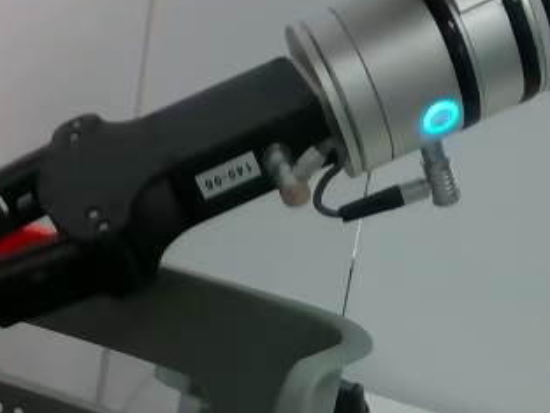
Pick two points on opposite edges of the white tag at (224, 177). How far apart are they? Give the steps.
True size: about 2.3 cm
Endpoints: (198, 189), (258, 162)
Apparent size = sqrt((258 - 198)^2 + (189 - 162)^2) = 66 px
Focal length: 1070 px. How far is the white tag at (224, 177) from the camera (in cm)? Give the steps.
Distance from the camera = focal length * true size / apparent size = 1070 * 2.3 / 66 = 37.3 cm
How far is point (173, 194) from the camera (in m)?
0.376
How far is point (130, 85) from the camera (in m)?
0.586
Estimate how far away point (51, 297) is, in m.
0.382
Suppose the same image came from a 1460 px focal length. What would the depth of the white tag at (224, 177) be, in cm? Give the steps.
Distance from the camera = focal length * true size / apparent size = 1460 * 2.3 / 66 = 50.9 cm
